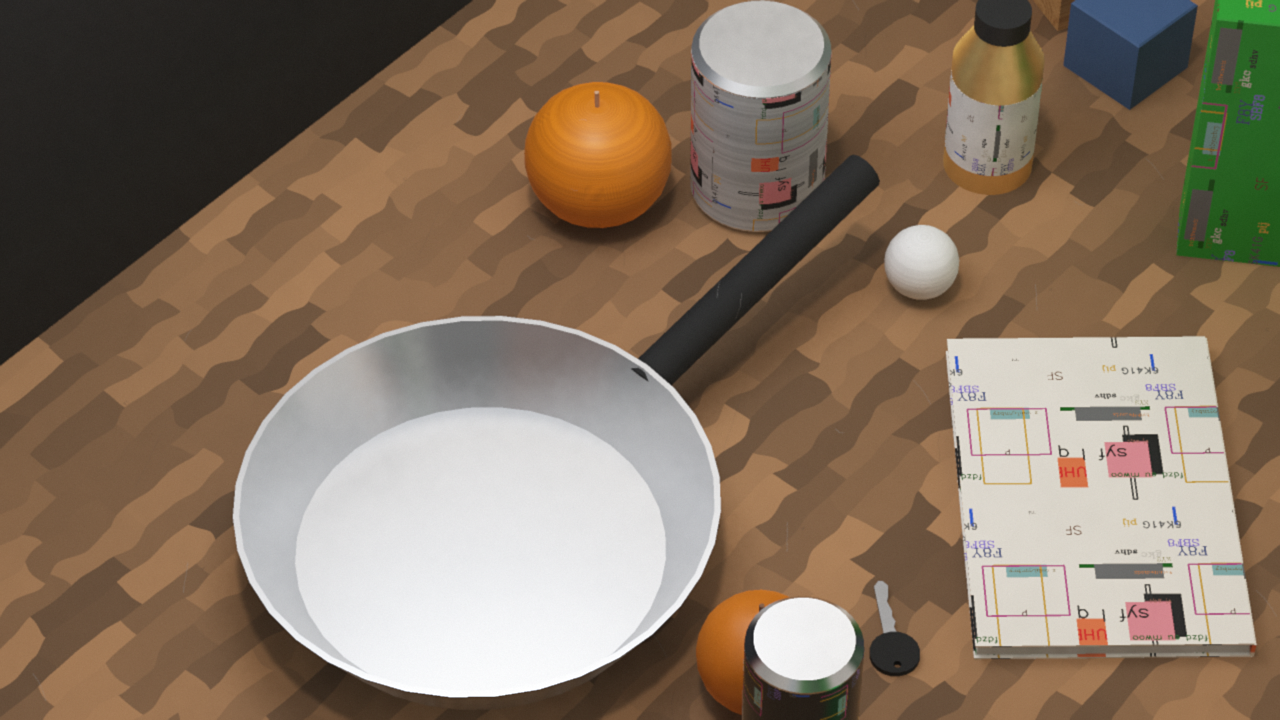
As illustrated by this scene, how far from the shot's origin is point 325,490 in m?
1.673

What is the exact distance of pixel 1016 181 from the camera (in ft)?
5.946

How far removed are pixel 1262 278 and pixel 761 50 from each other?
0.299m

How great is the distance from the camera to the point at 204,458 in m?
1.693

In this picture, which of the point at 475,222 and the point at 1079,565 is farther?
the point at 475,222

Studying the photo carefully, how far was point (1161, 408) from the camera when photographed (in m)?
1.698

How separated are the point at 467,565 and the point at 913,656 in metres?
0.227

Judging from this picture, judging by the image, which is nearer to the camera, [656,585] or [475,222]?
[656,585]

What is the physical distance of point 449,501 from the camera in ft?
5.474

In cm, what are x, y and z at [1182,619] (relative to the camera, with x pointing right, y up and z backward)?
(26.6, -12.7, -160.8)

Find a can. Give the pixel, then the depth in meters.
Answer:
[758, 113], 1.723 meters

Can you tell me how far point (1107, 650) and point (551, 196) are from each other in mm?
392

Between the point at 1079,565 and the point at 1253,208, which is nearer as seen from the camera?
the point at 1079,565

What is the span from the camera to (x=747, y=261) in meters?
1.702

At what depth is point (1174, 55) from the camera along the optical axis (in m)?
1.857

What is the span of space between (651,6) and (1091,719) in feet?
1.795

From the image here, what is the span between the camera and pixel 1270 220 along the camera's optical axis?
1.751 metres

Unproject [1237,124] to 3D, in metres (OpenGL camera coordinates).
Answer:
(0.310, 0.122, -1.703)

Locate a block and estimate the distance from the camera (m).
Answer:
(1129, 45), 1.825 m
